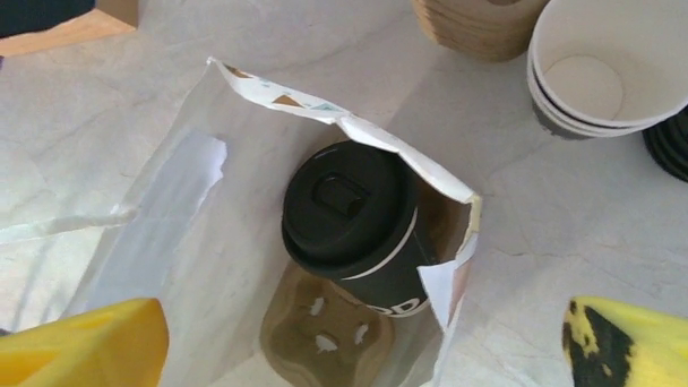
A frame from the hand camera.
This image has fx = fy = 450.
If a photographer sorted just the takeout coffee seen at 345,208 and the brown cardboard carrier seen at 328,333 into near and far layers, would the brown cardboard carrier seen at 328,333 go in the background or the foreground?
the background
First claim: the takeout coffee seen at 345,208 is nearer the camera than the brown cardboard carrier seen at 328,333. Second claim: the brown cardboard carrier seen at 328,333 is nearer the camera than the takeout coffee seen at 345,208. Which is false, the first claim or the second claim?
the second claim
